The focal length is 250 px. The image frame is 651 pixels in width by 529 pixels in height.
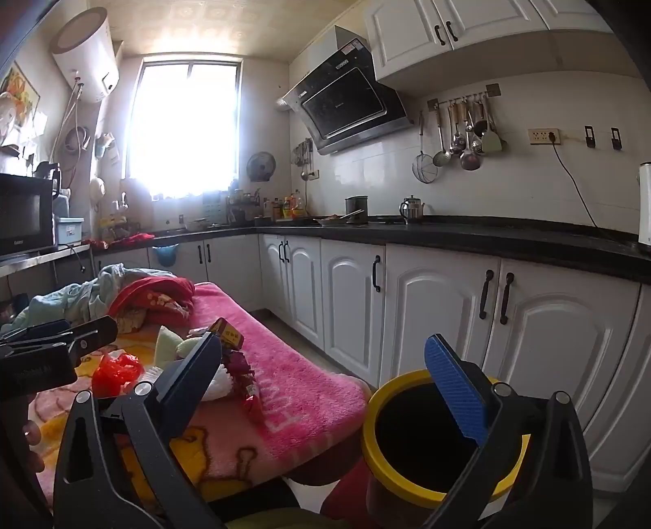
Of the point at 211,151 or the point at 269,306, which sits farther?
the point at 211,151

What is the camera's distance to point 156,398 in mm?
61

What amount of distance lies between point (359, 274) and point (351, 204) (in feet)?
1.86

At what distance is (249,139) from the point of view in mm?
2201

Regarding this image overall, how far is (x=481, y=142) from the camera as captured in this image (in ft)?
2.80

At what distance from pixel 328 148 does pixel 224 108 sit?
131.1 cm

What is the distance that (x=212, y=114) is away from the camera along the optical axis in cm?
200.6

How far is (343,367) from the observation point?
1.21 meters

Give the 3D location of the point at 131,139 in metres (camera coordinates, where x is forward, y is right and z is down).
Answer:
(1.597, -1.814, -1.205)

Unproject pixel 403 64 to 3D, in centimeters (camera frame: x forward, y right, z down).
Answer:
(82.1, 36.6, -92.7)

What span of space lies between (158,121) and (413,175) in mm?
2338

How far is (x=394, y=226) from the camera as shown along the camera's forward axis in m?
0.89

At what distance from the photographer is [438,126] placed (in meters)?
1.07

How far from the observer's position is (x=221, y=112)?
2.04 m

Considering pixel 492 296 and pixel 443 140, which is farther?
pixel 443 140

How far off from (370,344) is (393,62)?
129.5cm

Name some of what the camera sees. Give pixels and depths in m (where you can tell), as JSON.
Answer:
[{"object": "red bag", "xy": [116, 372]}, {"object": "netting", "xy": [222, 385], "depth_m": 0.253}, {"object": "yellow-rimmed bin", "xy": [391, 480]}]

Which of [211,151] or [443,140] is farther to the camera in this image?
[211,151]
